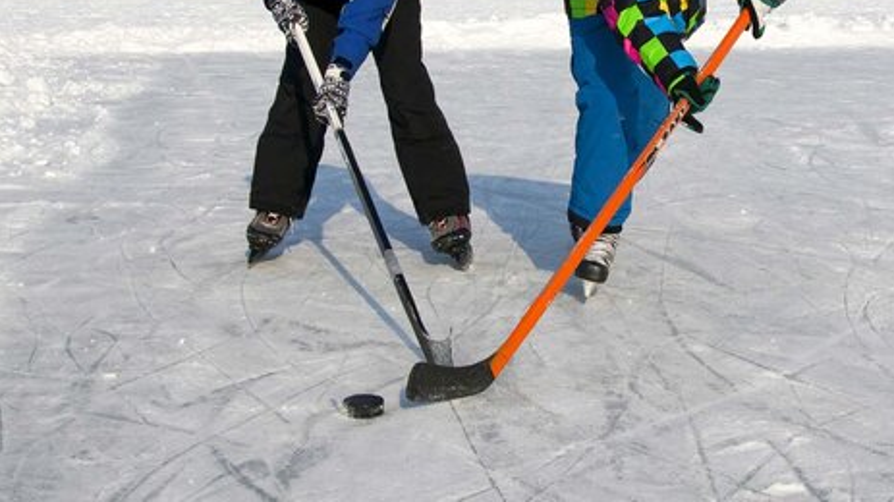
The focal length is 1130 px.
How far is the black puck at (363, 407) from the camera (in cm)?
217.6
